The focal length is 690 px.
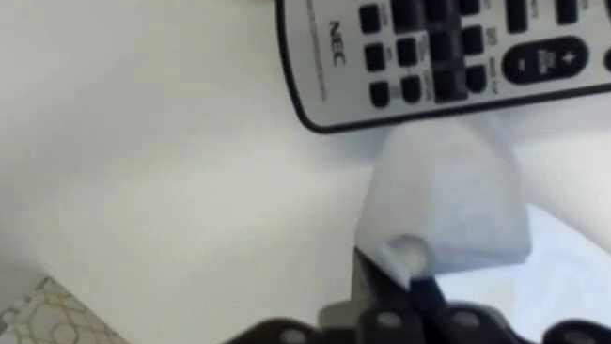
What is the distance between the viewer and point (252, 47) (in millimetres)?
226

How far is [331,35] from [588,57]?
71 mm

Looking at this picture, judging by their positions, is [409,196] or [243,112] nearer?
[409,196]

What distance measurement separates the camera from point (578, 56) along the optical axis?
0.197 metres

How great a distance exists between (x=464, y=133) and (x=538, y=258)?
83 mm

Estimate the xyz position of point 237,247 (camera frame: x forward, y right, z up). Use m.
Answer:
(0.244, -0.024, -0.027)

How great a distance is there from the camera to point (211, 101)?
23.1cm

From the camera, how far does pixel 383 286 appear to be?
0.145 m

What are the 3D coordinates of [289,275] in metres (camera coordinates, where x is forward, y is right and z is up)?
(0.245, -0.006, -0.037)

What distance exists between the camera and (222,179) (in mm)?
238

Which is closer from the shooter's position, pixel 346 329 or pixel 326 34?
pixel 346 329

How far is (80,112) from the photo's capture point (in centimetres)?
23.6

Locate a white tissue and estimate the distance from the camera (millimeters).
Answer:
[446,196], 157 millimeters

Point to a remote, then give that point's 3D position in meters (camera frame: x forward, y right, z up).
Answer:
(566,12), at (0.194, 0.070, 0.043)

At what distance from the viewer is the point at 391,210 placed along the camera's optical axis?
16.0 cm

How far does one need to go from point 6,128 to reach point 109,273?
0.209 feet

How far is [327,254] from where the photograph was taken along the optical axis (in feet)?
0.791

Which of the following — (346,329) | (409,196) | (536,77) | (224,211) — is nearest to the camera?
(346,329)
